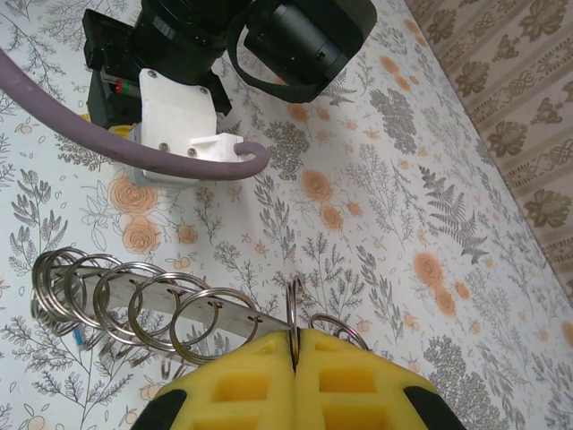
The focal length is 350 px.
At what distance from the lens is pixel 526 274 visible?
514 millimetres

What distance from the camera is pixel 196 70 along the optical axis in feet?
0.798

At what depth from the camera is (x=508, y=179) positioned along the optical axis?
2.079ft

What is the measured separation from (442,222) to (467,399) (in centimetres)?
21.6

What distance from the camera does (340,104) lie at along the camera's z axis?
0.490 metres

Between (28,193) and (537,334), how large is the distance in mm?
599

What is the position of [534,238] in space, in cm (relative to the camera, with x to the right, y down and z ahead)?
(42.6, 4.1, 59.9)

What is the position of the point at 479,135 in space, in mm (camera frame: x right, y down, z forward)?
(369, -153, 673)

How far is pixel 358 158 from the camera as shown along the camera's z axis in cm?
45.8

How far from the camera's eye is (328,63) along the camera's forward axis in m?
0.208

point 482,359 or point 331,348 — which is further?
point 482,359

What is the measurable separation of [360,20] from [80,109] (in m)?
0.262

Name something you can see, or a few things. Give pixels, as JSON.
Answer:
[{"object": "keyring", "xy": [162, 305]}]

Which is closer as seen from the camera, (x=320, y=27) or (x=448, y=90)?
(x=320, y=27)

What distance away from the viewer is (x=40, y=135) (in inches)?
11.53

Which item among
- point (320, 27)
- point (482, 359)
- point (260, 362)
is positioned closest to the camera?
point (260, 362)

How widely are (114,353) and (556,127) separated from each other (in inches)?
27.05

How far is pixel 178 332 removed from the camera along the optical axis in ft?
0.903
